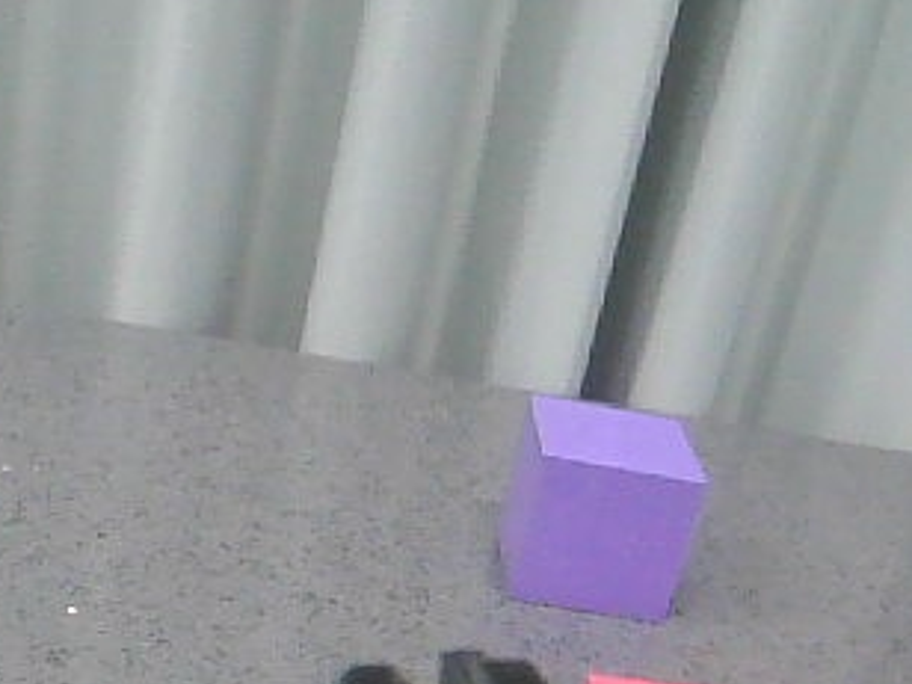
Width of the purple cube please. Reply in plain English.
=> I'd estimate 6.8 cm.
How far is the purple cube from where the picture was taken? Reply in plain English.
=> Close to 51.4 cm.
